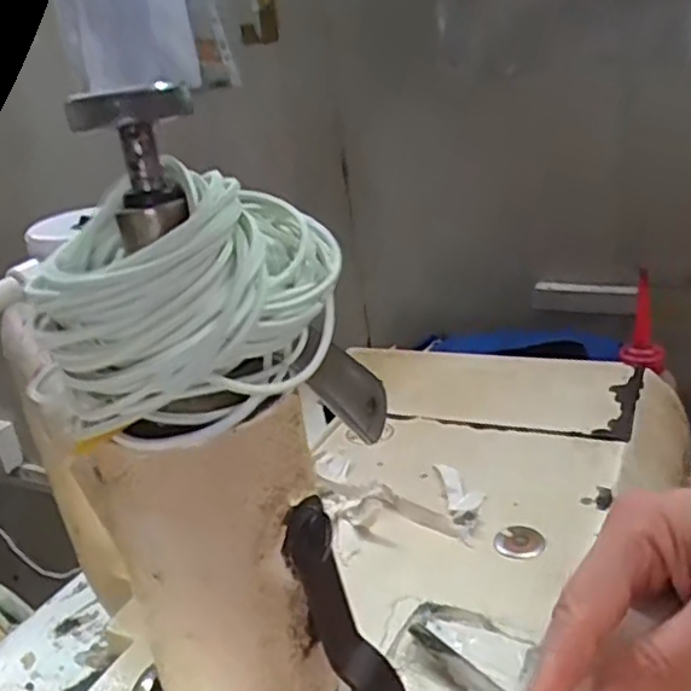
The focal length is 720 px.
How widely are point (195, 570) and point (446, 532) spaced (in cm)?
22.8

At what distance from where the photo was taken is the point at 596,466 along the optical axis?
1.314 feet

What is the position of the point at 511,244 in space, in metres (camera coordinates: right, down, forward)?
(0.160, -0.097, 0.694)

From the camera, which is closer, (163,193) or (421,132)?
(163,193)

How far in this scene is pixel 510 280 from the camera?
2.325ft

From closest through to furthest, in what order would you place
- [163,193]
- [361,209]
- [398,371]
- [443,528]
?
[163,193] → [443,528] → [398,371] → [361,209]

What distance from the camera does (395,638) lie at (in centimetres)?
30.6

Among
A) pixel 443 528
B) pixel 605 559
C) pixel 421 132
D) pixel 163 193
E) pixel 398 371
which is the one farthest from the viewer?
pixel 421 132

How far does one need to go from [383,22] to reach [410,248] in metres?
0.223

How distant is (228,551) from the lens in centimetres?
16.0

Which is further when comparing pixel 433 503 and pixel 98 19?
pixel 98 19

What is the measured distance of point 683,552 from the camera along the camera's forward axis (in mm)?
245

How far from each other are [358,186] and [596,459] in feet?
1.493

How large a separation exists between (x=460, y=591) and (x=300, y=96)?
57.0cm

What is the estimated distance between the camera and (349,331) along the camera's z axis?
2.814ft

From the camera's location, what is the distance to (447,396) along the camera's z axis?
500mm

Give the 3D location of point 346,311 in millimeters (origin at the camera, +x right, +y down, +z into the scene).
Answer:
(1, -41, 852)

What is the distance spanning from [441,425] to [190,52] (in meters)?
0.520

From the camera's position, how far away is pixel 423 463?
0.425m

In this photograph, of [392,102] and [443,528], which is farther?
[392,102]

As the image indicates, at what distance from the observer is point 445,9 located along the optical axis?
0.635 m

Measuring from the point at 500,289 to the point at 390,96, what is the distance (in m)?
0.219

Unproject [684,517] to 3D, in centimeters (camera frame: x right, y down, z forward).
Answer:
(11.7, 5.9, 24.8)
